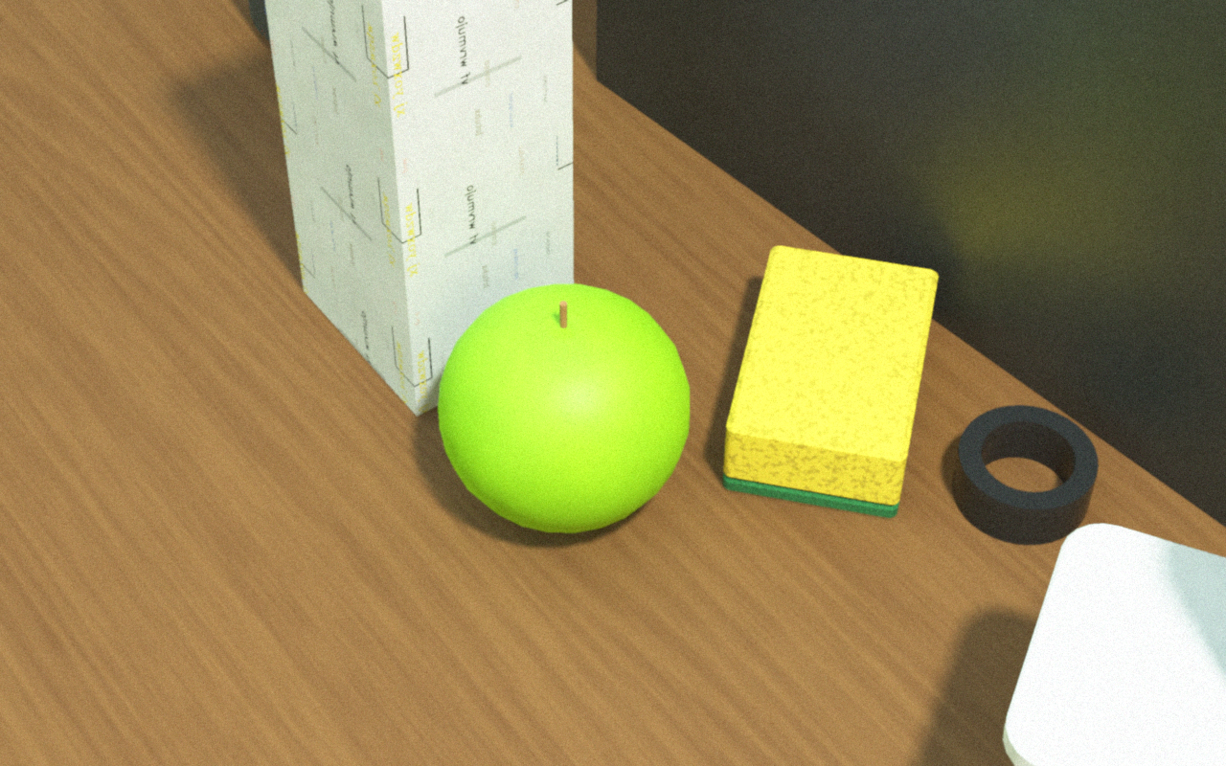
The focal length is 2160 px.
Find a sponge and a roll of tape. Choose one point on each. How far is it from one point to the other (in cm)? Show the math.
Sponge: at (829, 382), depth ≈ 74.0 cm
Roll of tape: at (1014, 506), depth ≈ 72.1 cm
Difference in the image plane ≈ 7.3 cm
Depth difference = 74.0 − 72.1 = 1.9 cm
Straight-line distance = √(difference in the image plane² + depth difference²) = √(7.3² + 1.9²) = 7.5 cm
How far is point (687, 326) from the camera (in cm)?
80.4
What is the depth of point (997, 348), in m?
0.787
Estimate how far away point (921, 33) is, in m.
0.732
